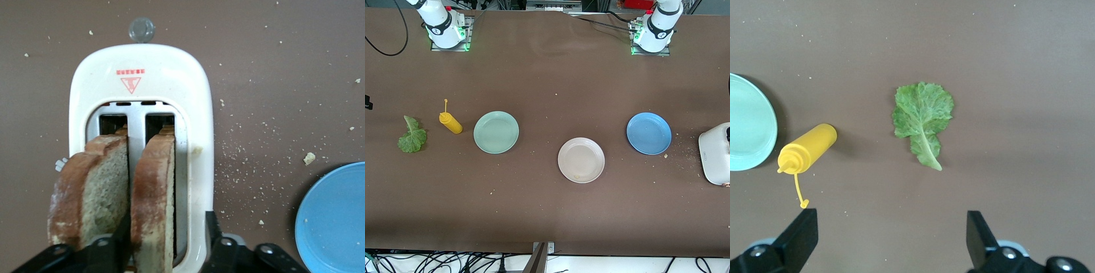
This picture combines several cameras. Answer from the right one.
### relative position of the lettuce leaf at 923,119 wrt fingertips in gripper coords
right: 3.6 cm, up: 3.1 cm and forward: 31.9 cm

